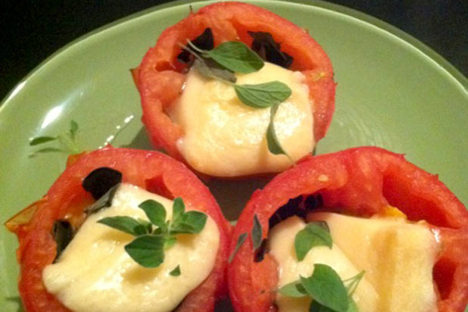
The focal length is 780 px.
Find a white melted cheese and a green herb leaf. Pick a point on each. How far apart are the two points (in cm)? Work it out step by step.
White melted cheese: pixel (241, 125), depth ≈ 26.2 cm
Green herb leaf: pixel (236, 57), depth ≈ 27.1 cm
Gap across the image ≈ 2.4 cm
Depth gap = 27.1 - 26.2 = 0.9 cm
Straight-line distance = √(gap across the image² + depth gap²) = √(2.4² + 0.9²) = 2.6 cm
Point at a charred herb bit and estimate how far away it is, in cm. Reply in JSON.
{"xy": [269, 49], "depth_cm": 28.2}
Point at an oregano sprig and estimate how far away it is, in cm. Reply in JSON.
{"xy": [245, 93], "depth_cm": 26.3}
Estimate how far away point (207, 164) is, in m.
0.261
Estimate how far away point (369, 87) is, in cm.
31.2
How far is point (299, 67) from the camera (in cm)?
28.7
